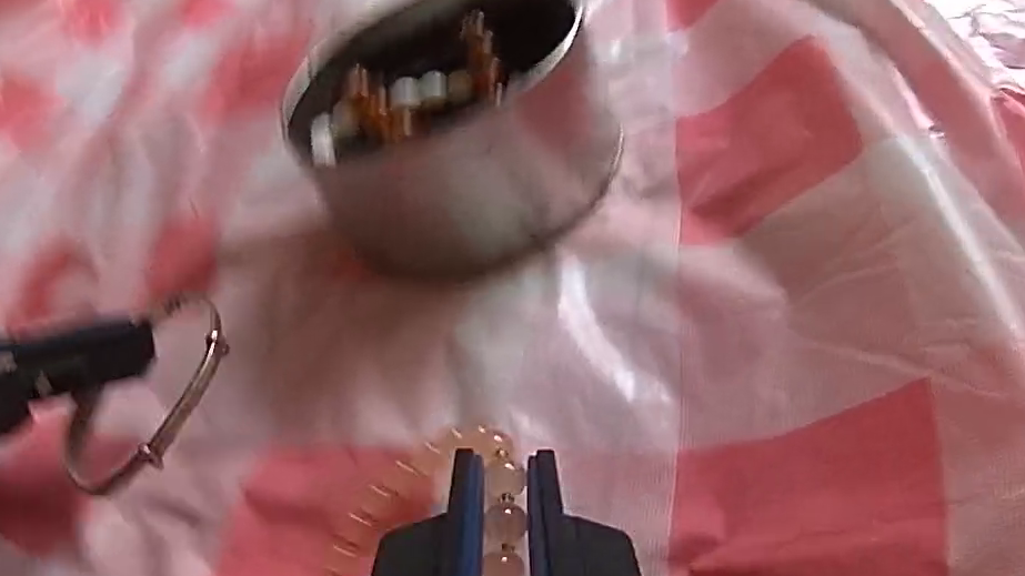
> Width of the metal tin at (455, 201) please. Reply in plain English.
Close to 0.083 metres.
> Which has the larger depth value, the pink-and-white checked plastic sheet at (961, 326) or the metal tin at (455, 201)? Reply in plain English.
That would be the metal tin.
